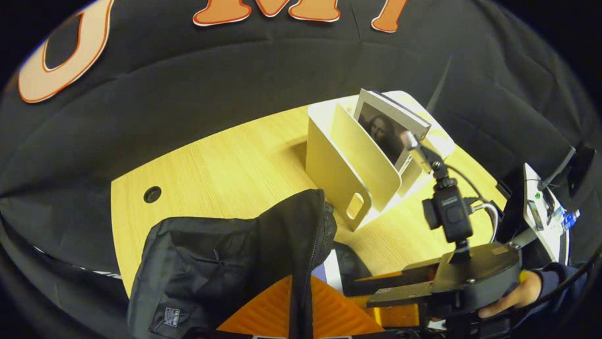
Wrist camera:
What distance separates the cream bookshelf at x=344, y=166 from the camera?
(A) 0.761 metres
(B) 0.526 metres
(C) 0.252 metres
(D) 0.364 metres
D
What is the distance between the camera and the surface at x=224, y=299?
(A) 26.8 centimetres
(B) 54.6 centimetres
A
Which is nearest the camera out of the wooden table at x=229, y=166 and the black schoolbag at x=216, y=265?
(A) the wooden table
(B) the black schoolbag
B
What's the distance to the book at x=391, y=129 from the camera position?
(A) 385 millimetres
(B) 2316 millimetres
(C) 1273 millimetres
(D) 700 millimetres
A
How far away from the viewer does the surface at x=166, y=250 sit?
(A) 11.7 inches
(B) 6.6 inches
A
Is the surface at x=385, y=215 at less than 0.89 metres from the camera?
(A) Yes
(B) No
A
